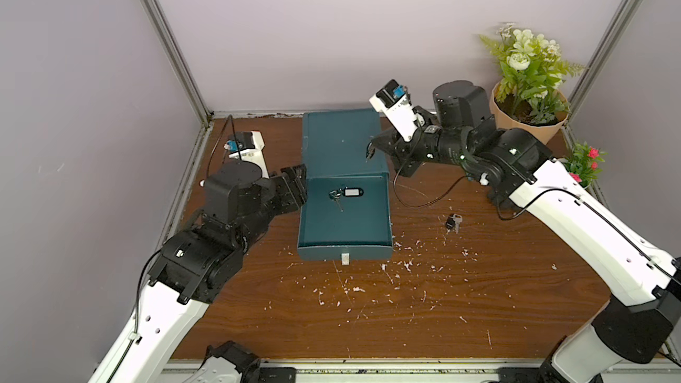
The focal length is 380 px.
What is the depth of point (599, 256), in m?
0.443
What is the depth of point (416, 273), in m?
0.900
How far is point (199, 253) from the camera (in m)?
0.454
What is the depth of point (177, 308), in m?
0.425
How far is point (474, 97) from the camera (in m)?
0.489
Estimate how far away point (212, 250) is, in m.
0.462
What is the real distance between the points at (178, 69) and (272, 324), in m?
0.747
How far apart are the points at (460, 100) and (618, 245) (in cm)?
24.5
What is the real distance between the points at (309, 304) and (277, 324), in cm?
7.9
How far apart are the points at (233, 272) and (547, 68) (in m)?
0.830
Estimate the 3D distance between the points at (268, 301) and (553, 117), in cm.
86.3
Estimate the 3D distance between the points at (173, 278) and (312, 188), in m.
0.437
